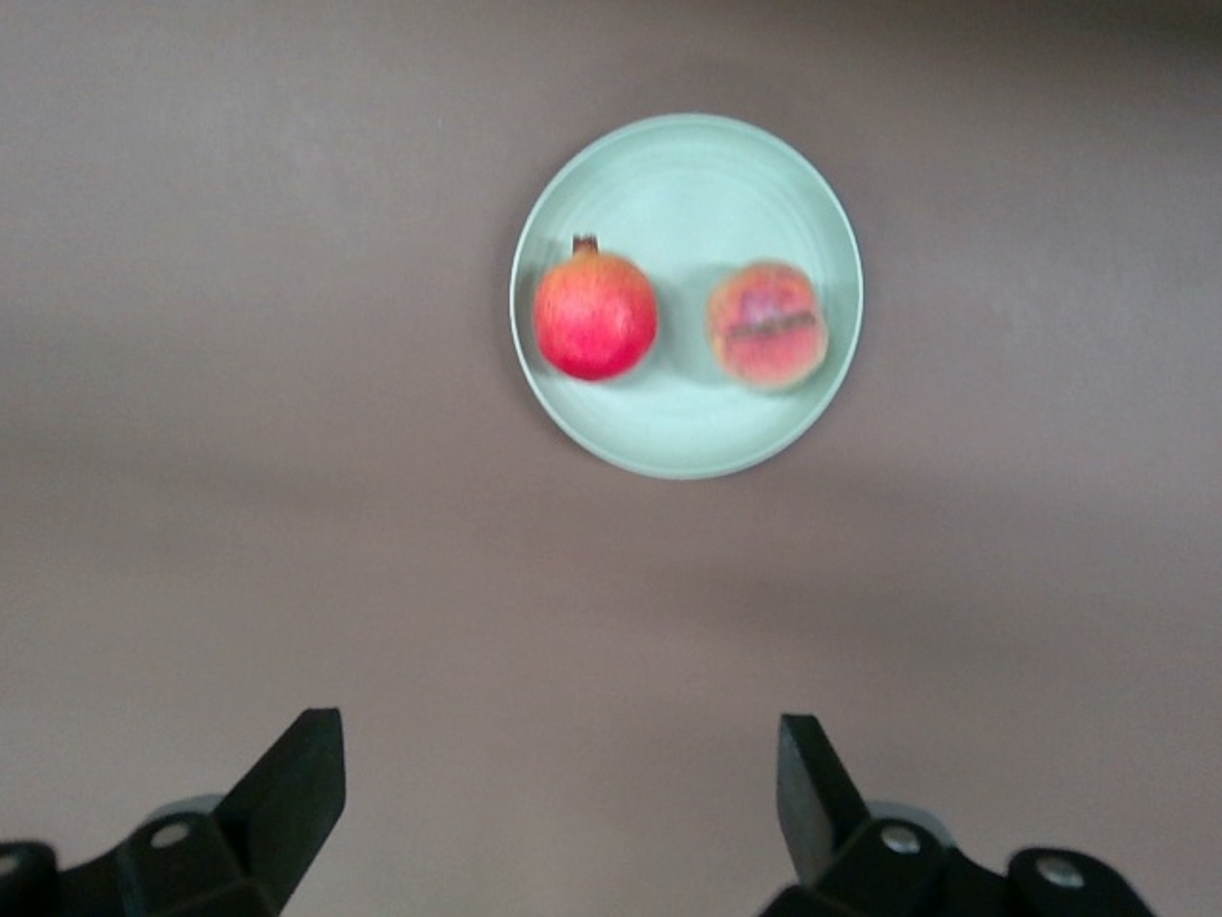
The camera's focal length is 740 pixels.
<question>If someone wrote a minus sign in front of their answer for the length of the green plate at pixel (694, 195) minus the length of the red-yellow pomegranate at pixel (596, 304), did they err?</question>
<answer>yes</answer>
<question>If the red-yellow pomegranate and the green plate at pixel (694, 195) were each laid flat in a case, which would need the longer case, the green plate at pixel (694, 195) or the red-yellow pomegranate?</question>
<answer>the green plate</answer>
